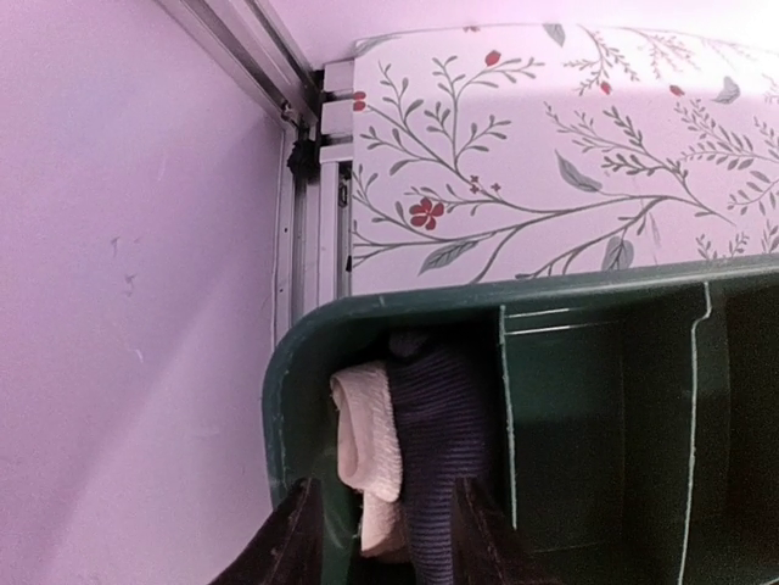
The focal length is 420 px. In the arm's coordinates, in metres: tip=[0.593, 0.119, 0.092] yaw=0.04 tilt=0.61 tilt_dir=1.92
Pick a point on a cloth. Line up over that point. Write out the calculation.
Cloth: pixel (369, 450)
Going straight down, the gripper lands at: (407, 463)
Error right in the picture ≈ -0.012 m
Error up in the picture ≈ 0.004 m
Picture right, in the arm's axes = (cos(yaw), sin(yaw)) = (cos(0.04), sin(0.04)) = (0.999, 0.040)
Picture up, in the arm's axes = (-sin(yaw), cos(yaw)) = (-0.040, 0.999)
Move = error right * picture right + error up * picture up = -0.012 * (0.999, 0.040) + 0.004 * (-0.040, 0.999) = (-0.012, 0.004) m
Target = tip + move = (0.593, 0.119) + (-0.012, 0.004) = (0.581, 0.123) m
Distance to move = sqrt((-0.012)^2 + 0.004^2) = 0.013 m
Lined up to begin with (within 0.02 m)? 0.013 < 0.02, so yes
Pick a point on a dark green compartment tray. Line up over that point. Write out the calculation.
Dark green compartment tray: pixel (639, 389)
Going straight down, the gripper lands at: (407, 463)
Error right in the picture ≈ 0.089 m
Error up in the picture ≈ 0.016 m
Picture right, in the arm's axes = (cos(yaw), sin(yaw)) = (cos(0.04), sin(0.04)) = (0.999, 0.040)
Picture up, in the arm's axes = (-sin(yaw), cos(yaw)) = (-0.040, 0.999)
Move = error right * picture right + error up * picture up = 0.089 * (0.999, 0.040) + 0.016 * (-0.040, 0.999) = (0.088, 0.020) m
Target = tip + move = (0.593, 0.119) + (0.088, 0.020) = (0.681, 0.139) m
Distance to move = sqrt(0.088^2 + 0.020^2) = 0.090 m
Lined up to begin with (within 0.02 m)? 0.090 >= 0.02, so no
